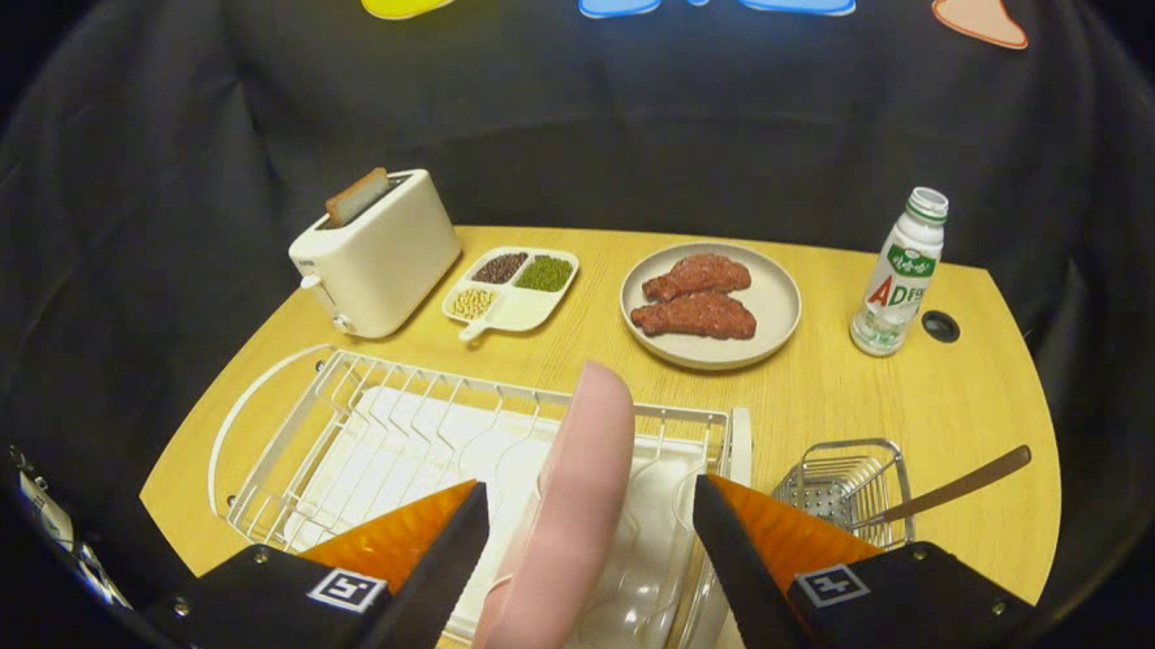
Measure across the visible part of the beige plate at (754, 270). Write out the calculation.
Real size ≈ 20.2 cm
Edge pixels: (621, 305), (800, 305)
Apparent size = 800 - 621 = 179 px
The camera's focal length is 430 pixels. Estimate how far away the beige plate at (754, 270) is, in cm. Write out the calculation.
Depth = focal length · real size / apparent size = 430 · 20.2 / 179 = 48.5 cm
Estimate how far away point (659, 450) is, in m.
0.325
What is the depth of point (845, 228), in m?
0.531
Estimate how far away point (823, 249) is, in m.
0.532
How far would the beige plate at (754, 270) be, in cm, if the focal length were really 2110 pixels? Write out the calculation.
Depth = focal length · real size / apparent size = 2110 · 20.2 / 179 = 238.1 cm
